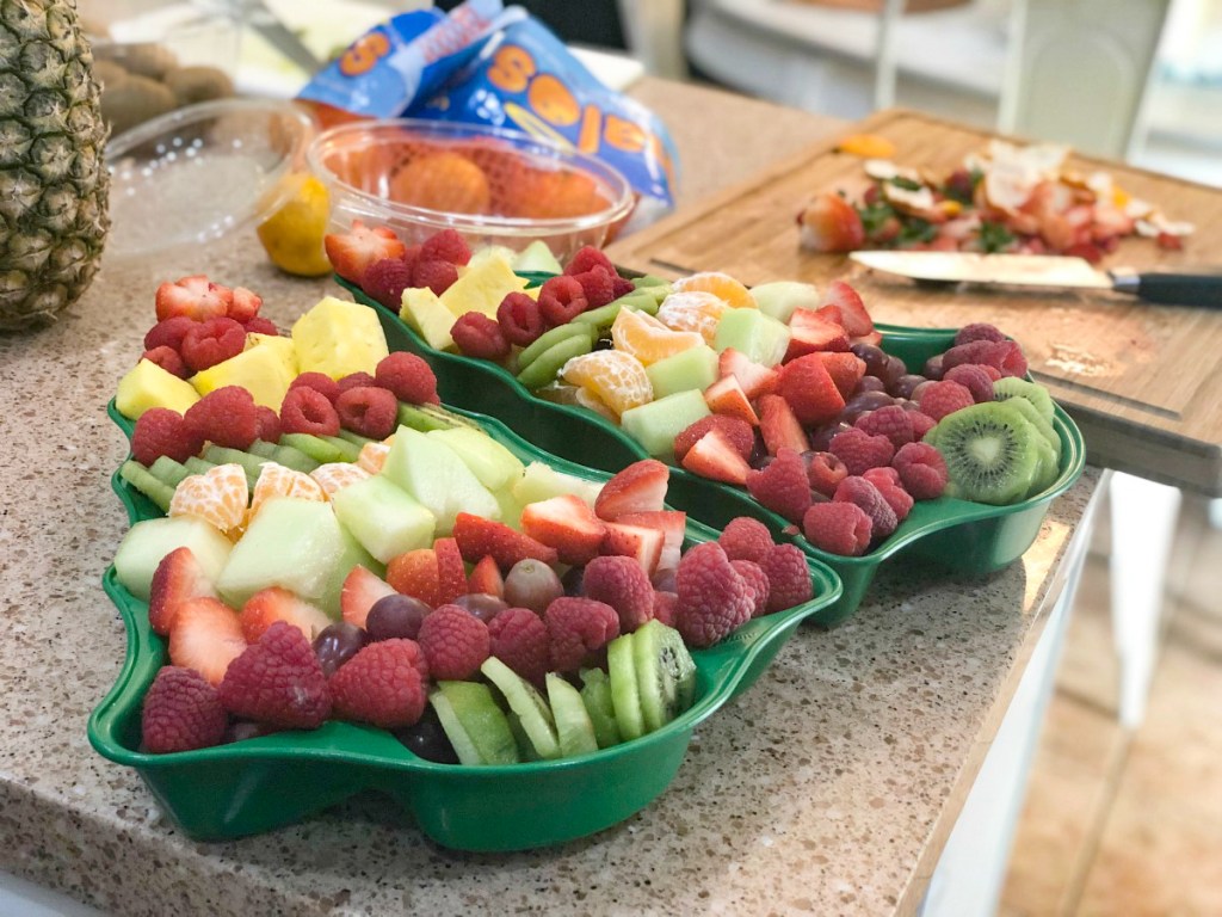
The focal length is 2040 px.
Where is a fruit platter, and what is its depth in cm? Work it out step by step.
Pixel: (744, 397)
Edges: (340, 274), (1067, 488)
Span in the image = √((1067 - 340)² + (488 - 274)²) = 758 px
True span ≈ 29.0 cm
Distance = focal length · true span / span in the image = 2040 · 29.0 / 758 = 78.0 cm
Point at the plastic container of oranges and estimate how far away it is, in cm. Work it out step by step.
Pixel: (469, 185)
Edges: (308, 158), (630, 207)
Span in the image = √((630 - 308)² + (207 - 158)²) = 326 px
True span ≈ 16.5 cm
Distance = focal length · true span / span in the image = 2040 · 16.5 / 326 = 103.3 cm
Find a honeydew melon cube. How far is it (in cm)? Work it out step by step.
Pixel: (285, 552)
Edges: (217, 591), (339, 521)
Span in the image = √((339 - 217)² + (591 - 521)²) = 141 px
True span ≈ 4.5 cm
Distance = focal length · true span / span in the image = 2040 · 4.5 / 141 = 65.1 cm
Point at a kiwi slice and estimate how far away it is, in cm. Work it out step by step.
Pixel: (662, 672)
Edges: (656, 620), (667, 721)
Span in the image = √((667 - 656)² + (721 - 620)²) = 102 px
True span ≈ 3.2 cm
Distance = focal length · true span / span in the image = 2040 · 3.2 / 102 = 64.0 cm
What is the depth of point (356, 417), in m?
0.745
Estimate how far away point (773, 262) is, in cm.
102.5
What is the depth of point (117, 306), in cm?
96.4
